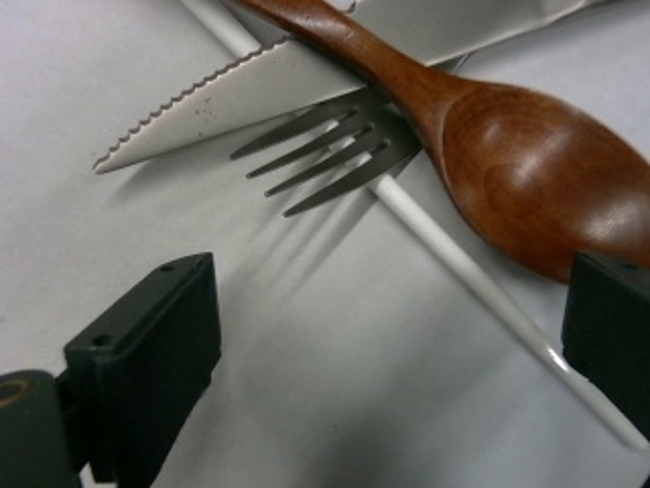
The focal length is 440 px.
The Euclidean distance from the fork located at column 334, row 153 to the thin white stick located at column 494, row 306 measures 56 millimetres.
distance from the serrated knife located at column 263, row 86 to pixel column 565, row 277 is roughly 85 millimetres
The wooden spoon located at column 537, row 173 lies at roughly 95 millimetres from the camera.
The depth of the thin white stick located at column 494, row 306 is 109 millimetres.
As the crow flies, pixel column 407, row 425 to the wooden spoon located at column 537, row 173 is 67 millimetres.
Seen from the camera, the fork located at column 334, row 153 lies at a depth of 112 millimetres.
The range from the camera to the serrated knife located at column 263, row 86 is 106 millimetres.
